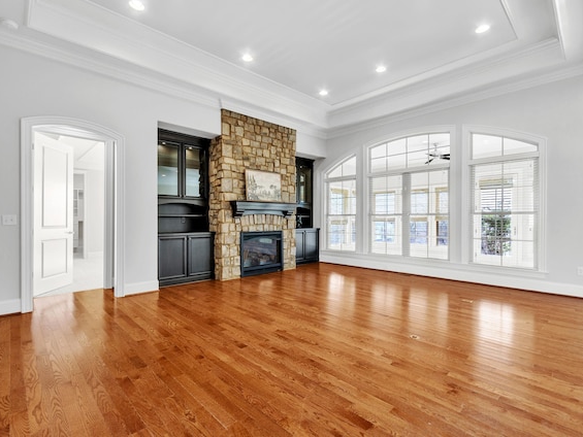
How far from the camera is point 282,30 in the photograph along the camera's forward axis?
165 inches

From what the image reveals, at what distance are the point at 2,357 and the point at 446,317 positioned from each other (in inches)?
172

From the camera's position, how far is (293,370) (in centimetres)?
235

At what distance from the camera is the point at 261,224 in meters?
6.50

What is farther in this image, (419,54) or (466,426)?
(419,54)

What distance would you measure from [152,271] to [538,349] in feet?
16.3

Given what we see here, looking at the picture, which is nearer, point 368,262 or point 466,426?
point 466,426

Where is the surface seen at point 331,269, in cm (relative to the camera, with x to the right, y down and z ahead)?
(92, 116, 698)

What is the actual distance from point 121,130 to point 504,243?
257 inches

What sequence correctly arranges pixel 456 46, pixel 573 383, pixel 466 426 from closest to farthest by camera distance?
1. pixel 466 426
2. pixel 573 383
3. pixel 456 46

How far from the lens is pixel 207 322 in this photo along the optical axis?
3.46 metres

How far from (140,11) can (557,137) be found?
6220 millimetres

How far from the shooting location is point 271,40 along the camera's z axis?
442 centimetres

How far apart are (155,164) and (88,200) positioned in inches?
256

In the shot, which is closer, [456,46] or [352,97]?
[456,46]

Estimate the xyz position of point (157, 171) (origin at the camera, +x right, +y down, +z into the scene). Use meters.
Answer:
(-2.27, -0.80, 5.21)

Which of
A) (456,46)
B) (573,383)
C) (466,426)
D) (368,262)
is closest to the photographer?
(466,426)

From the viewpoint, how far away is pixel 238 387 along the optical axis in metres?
2.13

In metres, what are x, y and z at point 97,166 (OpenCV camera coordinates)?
(-6.27, -1.69, 9.95)

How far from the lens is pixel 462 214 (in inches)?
226

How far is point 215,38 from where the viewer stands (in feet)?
14.3

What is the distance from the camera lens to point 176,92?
5135 millimetres

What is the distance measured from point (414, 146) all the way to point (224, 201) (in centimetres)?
411
